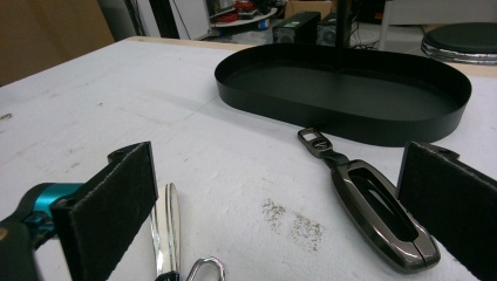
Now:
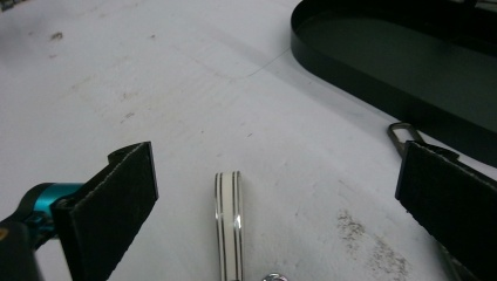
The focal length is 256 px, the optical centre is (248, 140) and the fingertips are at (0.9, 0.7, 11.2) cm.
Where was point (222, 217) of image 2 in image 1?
[157, 230]
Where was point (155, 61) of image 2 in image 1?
[101, 121]
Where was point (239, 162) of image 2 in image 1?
[176, 182]
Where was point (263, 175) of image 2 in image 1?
[197, 187]
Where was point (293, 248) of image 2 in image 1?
[225, 238]
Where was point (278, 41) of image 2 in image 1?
[208, 91]
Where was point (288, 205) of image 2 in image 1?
[220, 205]
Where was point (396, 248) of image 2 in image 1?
[312, 218]
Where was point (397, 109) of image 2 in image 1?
[305, 120]
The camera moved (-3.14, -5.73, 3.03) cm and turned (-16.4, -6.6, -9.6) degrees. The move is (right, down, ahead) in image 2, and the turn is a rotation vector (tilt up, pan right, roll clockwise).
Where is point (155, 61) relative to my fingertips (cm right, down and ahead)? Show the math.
Match in image 1: (101, 121)
Lens distortion: small
With the camera's turn undone = (101, 121) rotated by (16.4, 6.6, 9.6) degrees = (140, 24)
Disparity in y = 24 - 61 = -37 px
Pixels from centre = 24 - 140 = -116 px
Depth = (focal length · move down - pixels from centre · move ahead) / disparity = (256 · (-5.73) - (-116) · 3.03) / (-37) = (-1466.88 - (-351.48)) / (-37) = -1115.4 / (-37) = 30.1 cm
Right of the camera = (x - centre x) · depth / focal length = (155 - 248) · 30.1 / 256 = -10.9 cm
Down from the camera = (y - centre y) · depth / focal length = (61 - 140) · 30.1 / 256 = -9.3 cm
Offset = (right, down, depth) - fingertips = (-10.9, -9.3, 30.1) - (0.9, 0.7, 11.2) = (-11.8, -10.0, 18.9) cm
Would closing now pinch that exact spot? no
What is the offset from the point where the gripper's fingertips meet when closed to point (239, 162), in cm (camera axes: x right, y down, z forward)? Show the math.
Match in image 1: (176, 182)
Lens distortion: small
With the camera's turn undone = (176, 182) rotated by (16.4, 6.6, 9.6) degrees = (207, 98)
Disparity in y = 98 - 162 = -64 px
Pixels from centre = 98 - 140 = -42 px
Depth = (focal length · move down - pixels from centre · move ahead) / disparity = (256 · (-5.73) - (-42) · 3.03) / (-64) = (-1466.88 - (-127.26)) / (-64) = -1339.62 / (-64) = 20.9 cm
Right of the camera = (x - centre x) · depth / focal length = (239 - 248) · 20.9 / 256 = -0.7 cm
Down from the camera = (y - centre y) · depth / focal length = (162 - 140) · 20.9 / 256 = 1.8 cm
Offset = (right, down, depth) - fingertips = (-0.7, 1.8, 20.9) - (0.9, 0.7, 11.2) = (-1.6, 1.1, 9.7) cm
Would closing now pinch that exact spot? no
